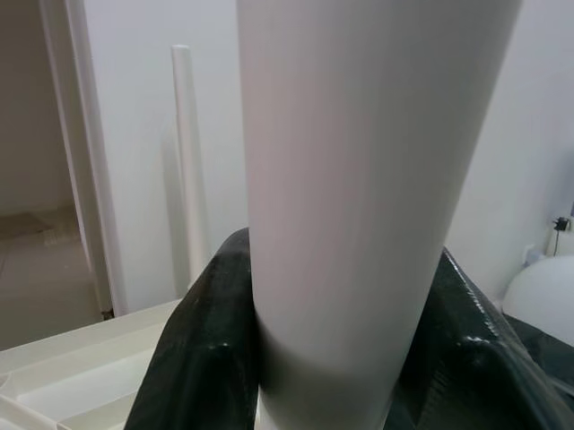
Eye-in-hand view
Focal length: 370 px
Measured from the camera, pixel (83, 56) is 48.0 cm away.
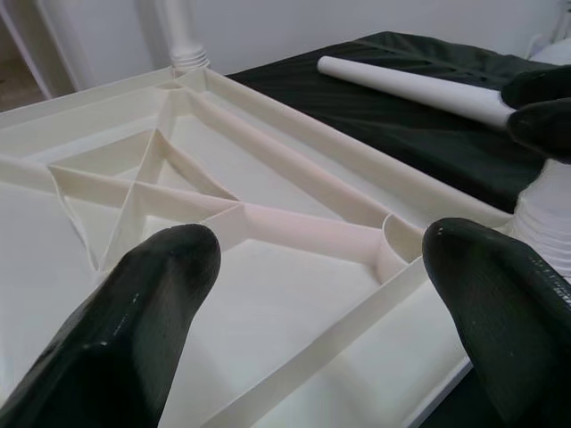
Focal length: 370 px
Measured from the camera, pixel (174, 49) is 47.5 cm away.
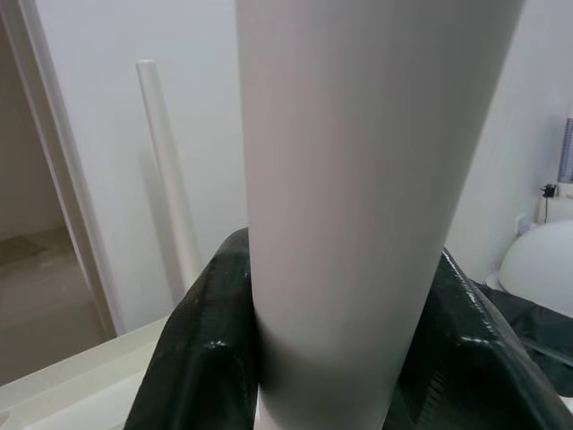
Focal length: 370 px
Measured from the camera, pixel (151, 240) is 58.0 cm away.
